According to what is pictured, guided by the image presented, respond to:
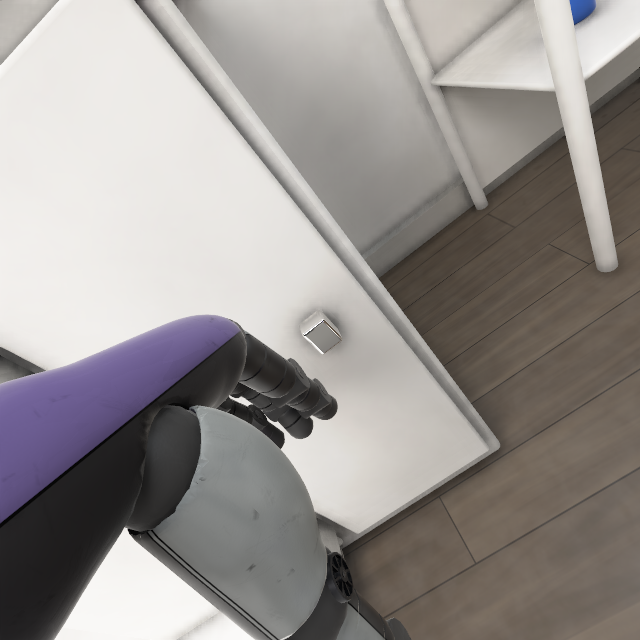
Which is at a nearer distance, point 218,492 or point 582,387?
point 218,492

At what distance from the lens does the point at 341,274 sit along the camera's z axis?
0.386 meters

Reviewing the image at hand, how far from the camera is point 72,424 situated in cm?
9.3

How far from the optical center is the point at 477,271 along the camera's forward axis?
3.241ft

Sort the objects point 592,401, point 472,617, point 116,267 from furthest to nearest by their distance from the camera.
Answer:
point 592,401
point 472,617
point 116,267

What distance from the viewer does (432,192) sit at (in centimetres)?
114.2

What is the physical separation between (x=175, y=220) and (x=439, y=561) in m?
0.673

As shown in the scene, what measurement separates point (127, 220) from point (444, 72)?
0.885 meters

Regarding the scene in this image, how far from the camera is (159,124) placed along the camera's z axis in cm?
27.9

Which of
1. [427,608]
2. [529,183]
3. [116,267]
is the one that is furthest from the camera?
[529,183]

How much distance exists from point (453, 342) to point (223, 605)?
0.848 m

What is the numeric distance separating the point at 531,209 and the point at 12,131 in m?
1.097

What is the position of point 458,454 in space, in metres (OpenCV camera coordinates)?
(0.232, 0.226, 0.629)

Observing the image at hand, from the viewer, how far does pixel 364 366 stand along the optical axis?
1.525 feet

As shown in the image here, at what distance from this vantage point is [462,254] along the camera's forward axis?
1061 mm

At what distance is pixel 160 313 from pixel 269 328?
108mm

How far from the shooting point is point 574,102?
559 mm

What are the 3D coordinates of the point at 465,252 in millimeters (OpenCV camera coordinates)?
(411, -191, 1058)

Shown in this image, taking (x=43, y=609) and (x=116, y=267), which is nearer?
(x=43, y=609)

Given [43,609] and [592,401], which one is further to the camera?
[592,401]

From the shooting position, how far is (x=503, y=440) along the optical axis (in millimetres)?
694

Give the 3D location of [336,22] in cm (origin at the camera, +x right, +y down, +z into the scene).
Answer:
(3.8, -68.1, 85.8)

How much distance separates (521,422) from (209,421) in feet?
2.358
